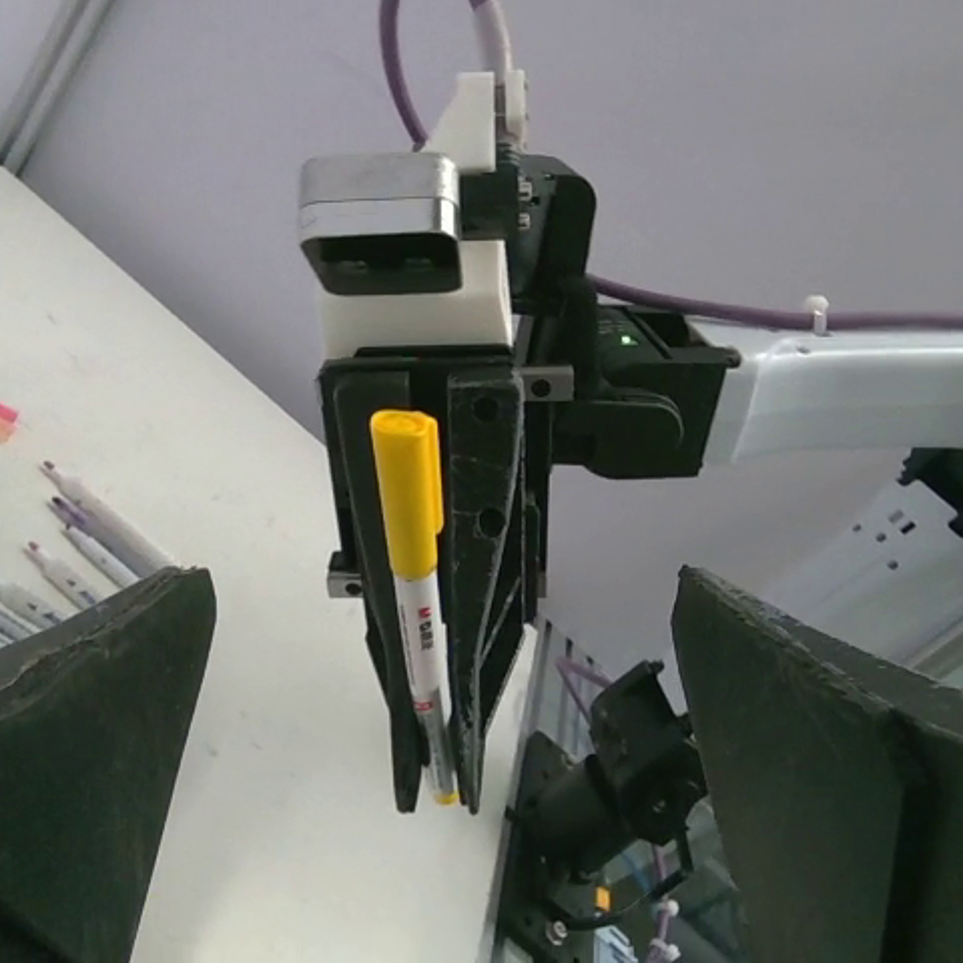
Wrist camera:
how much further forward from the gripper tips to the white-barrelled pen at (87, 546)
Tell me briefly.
18.1 centimeters along the approach axis.
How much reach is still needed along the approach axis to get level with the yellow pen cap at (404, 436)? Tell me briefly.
Roughly 2.7 centimeters ahead of the tips.
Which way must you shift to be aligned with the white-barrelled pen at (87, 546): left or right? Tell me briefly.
Left!
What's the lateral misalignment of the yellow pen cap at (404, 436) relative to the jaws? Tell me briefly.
I'd say 0.7 centimeters left.
